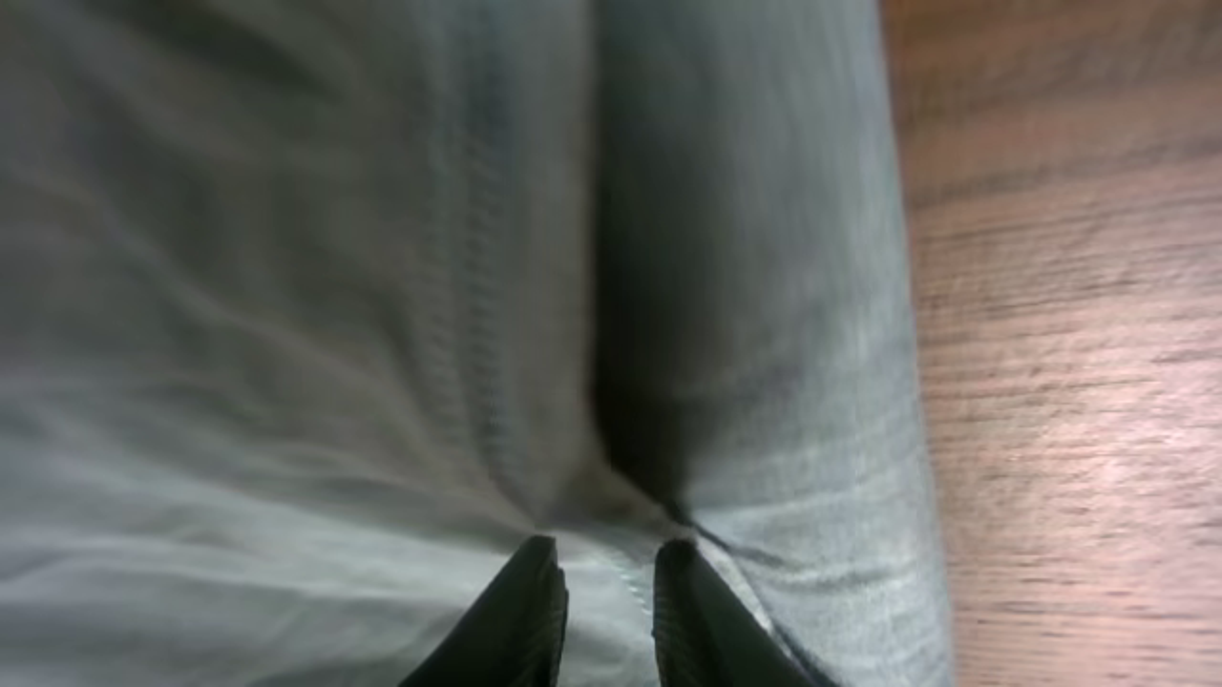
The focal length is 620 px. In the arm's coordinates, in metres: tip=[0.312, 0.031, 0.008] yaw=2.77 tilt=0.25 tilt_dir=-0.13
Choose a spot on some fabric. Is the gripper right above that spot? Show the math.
Fabric: pixel (455, 270)
Spot straight below the gripper: (622, 513)
Error right in the picture: about -0.028 m
Error up in the picture: about 0.039 m
Picture right, in the arm's axes = (cos(yaw), sin(yaw)) = (cos(2.77), sin(2.77)) = (-0.932, 0.363)
Picture up, in the arm's axes = (-sin(yaw), cos(yaw)) = (-0.363, -0.932)
Move = error right * picture right + error up * picture up = -0.028 * (-0.932, 0.363) + 0.039 * (-0.363, -0.932) = (0.012, -0.047) m
Goal = tip + move = (0.312, 0.031) + (0.012, -0.047) = (0.324, -0.016) m
Distance to move = sqrt(0.012^2 + (-0.047)^2) = 0.049 m
Lined up (within 0.02 m)? 0.049 >= 0.02, so no
